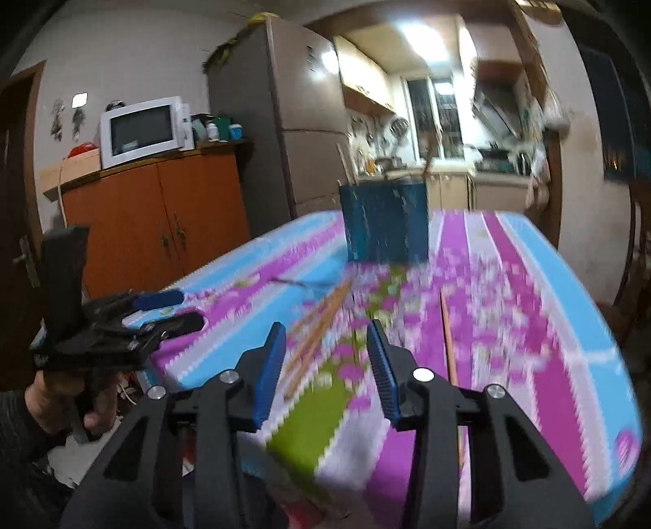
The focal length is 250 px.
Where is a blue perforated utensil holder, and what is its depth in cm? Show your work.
Location: (385, 220)
Opposite edges: (344, 224), (428, 221)
Span in pixels = sqrt((428 - 344)**2 + (224 - 221)**2) = 84 px
Real span ~ 14.0 cm
Distance = focal length * real span / span in pixels = 250 * 14.0 / 84 = 41.7 cm
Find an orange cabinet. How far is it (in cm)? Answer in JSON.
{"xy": [155, 220], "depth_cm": 78.8}
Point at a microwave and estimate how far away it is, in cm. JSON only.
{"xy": [143, 130], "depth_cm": 65.7}
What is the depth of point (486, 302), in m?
0.27
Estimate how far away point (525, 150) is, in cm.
149.1
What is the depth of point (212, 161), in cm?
97.4
